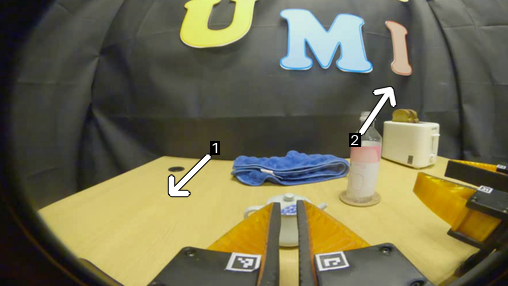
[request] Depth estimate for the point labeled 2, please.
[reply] 58.5 cm.
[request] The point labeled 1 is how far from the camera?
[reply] 43.7 cm.
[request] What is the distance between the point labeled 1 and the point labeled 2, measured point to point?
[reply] 88.5 cm.
